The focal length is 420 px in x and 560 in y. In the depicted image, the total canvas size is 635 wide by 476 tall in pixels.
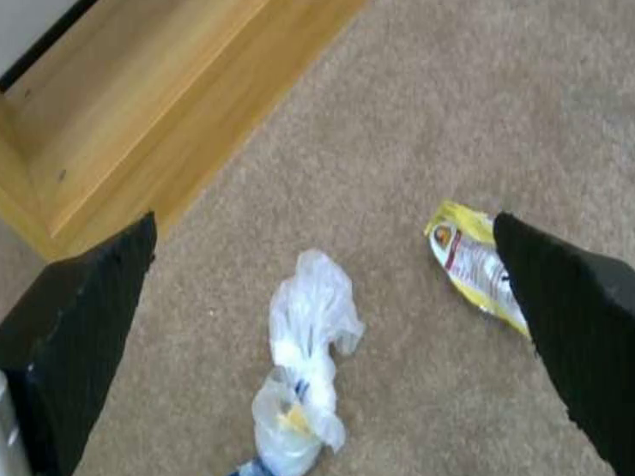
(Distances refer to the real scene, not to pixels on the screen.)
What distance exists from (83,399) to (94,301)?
0.62 inches

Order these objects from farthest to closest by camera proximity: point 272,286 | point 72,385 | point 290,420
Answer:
point 272,286, point 290,420, point 72,385

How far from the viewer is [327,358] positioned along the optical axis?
0.320 meters

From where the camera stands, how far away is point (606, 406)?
8.6cm

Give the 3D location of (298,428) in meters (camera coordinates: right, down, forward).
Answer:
(-0.014, 0.100, 0.291)

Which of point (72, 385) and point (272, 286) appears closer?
point (72, 385)

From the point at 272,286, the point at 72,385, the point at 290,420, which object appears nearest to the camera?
the point at 72,385

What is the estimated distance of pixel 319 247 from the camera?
0.414 meters

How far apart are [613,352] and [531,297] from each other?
0.026 meters

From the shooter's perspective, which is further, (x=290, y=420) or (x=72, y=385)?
(x=290, y=420)

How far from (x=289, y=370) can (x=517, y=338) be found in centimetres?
16.7

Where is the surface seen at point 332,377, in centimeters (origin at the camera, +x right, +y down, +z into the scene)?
(1.0, 7.8, 31.3)

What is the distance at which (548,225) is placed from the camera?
0.335 meters

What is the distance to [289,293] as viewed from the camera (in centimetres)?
33.5

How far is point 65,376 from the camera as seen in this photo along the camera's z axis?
7.8 centimetres

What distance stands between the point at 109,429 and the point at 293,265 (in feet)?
0.761

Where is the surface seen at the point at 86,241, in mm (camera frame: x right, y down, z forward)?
(-244, 3, 420)

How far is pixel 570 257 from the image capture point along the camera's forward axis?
0.311 ft

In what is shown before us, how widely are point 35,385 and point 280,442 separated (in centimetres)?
23.5

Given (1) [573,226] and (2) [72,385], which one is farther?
(1) [573,226]

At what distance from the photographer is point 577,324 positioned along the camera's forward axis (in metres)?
0.093

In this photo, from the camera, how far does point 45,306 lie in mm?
81
